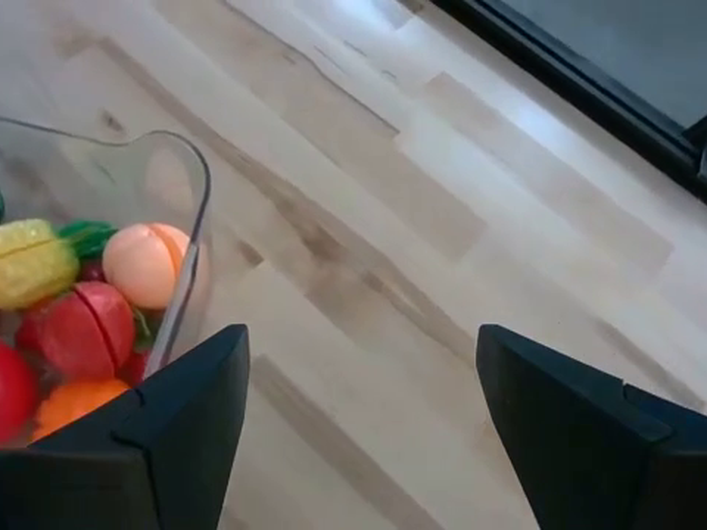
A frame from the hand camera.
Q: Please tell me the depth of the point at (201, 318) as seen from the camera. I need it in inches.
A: 11.6in, roughly.
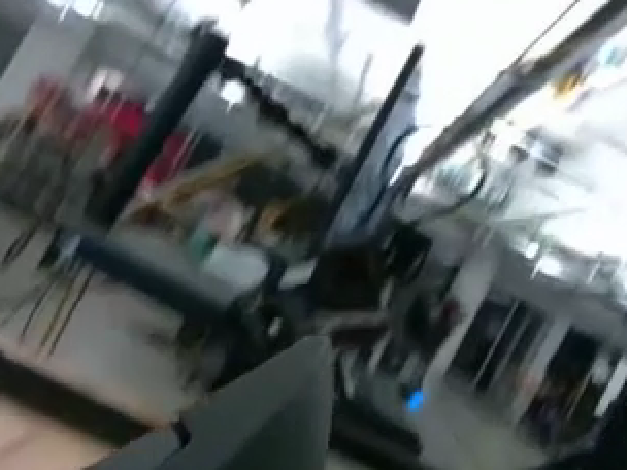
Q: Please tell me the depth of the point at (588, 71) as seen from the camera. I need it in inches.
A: 120.4in, roughly.
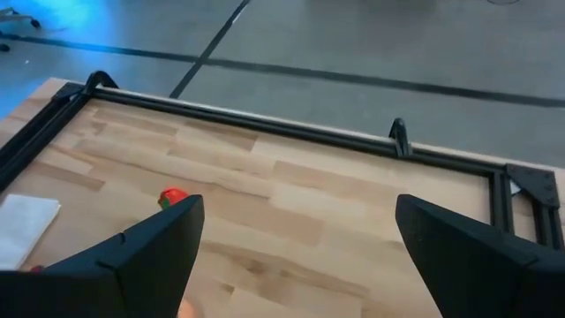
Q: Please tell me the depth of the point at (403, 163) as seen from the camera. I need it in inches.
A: 19.1in, roughly.
